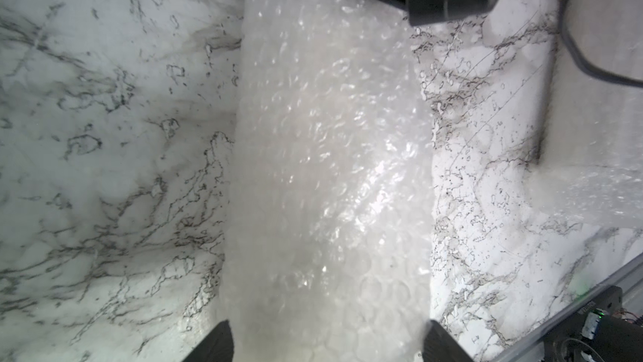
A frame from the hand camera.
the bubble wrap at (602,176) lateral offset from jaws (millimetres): right by 260
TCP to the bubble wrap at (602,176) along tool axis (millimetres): 148
